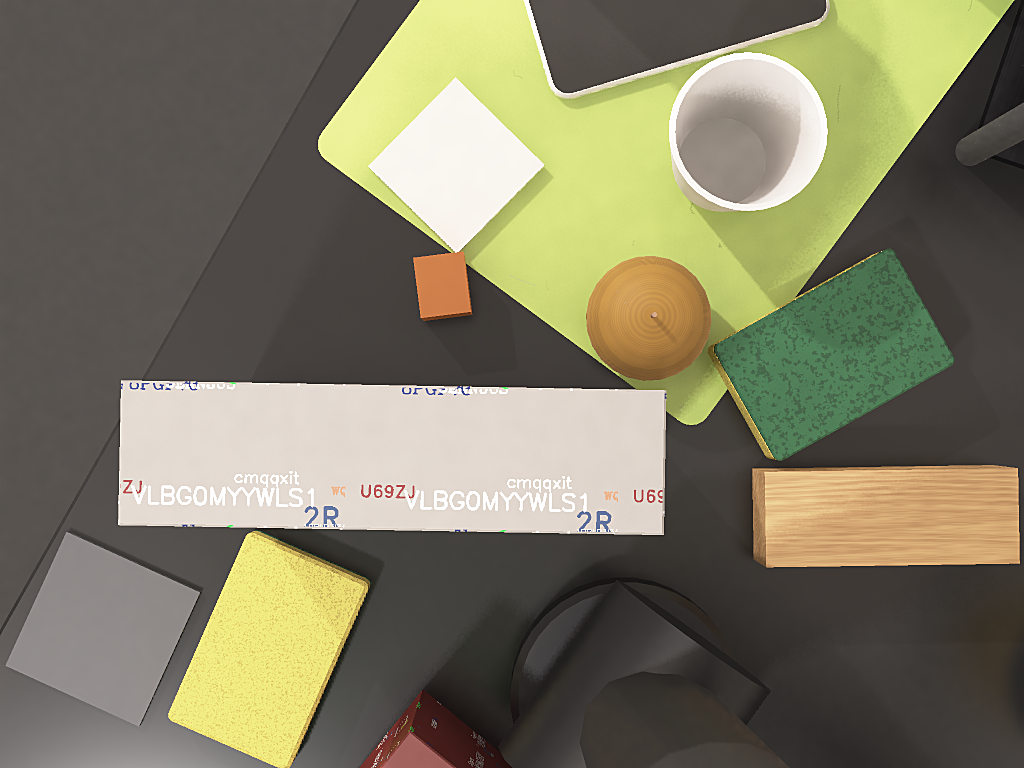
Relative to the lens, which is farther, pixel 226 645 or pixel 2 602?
pixel 2 602

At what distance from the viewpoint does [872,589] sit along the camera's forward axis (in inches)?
37.96

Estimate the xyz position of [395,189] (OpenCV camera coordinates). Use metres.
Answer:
(-0.061, -0.103, 0.958)

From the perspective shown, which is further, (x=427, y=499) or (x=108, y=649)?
(x=108, y=649)

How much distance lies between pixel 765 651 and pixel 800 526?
85 mm

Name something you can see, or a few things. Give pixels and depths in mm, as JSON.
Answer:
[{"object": "sponge", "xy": [269, 649], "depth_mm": 939}, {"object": "box", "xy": [392, 457], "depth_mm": 655}]

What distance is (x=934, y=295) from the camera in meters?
0.966

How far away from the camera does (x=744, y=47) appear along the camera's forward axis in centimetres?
96.4

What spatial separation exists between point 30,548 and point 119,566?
3.250 ft

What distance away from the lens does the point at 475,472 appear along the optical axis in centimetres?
65.5

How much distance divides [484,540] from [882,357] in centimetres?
22.9

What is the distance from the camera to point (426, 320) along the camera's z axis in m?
0.962

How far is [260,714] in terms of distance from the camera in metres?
0.939

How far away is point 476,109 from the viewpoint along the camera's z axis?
0.958 metres

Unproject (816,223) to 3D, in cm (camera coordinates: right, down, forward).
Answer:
(16.2, -8.5, 96.5)

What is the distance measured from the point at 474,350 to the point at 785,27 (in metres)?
0.237

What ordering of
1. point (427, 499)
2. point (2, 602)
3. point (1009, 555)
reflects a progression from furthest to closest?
point (2, 602)
point (1009, 555)
point (427, 499)

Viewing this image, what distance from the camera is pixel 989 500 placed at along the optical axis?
3.010ft
